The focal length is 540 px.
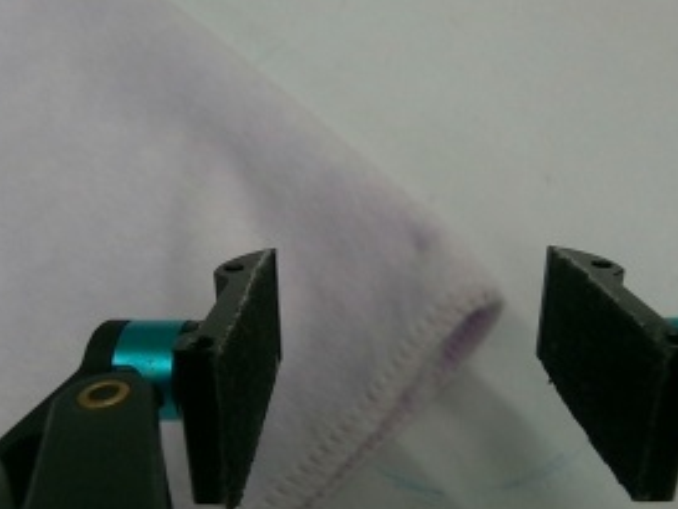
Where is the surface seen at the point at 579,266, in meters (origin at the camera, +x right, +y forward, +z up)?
(0.039, 0.085, -0.002)

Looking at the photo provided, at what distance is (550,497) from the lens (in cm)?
10.3

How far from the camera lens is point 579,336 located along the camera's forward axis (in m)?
0.08

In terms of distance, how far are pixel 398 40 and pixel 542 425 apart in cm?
11.7

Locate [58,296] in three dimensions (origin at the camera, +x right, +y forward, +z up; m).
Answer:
(-0.067, 0.131, -0.010)

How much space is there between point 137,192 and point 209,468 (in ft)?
0.31

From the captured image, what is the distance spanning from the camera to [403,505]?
0.10 metres

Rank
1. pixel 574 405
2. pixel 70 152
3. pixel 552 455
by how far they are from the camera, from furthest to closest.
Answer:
pixel 70 152, pixel 552 455, pixel 574 405

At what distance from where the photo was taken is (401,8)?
0.565 feet

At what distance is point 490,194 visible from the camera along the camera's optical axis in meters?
0.14

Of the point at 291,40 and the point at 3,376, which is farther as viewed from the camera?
the point at 291,40

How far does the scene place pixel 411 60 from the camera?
16.1 cm

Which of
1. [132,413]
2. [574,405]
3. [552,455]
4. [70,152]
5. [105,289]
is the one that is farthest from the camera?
[70,152]

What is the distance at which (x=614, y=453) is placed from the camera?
7.3 cm

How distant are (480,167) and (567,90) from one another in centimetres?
3.7

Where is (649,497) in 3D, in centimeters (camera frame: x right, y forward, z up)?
(4.1, 6.8, -3.2)

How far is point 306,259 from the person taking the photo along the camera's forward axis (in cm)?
13.1

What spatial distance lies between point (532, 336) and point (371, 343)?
0.04 m

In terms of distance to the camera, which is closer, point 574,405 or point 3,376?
point 574,405

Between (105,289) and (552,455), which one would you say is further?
(105,289)

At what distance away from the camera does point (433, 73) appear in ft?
0.52

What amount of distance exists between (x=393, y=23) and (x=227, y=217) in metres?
0.08

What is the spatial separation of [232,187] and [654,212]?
106 mm
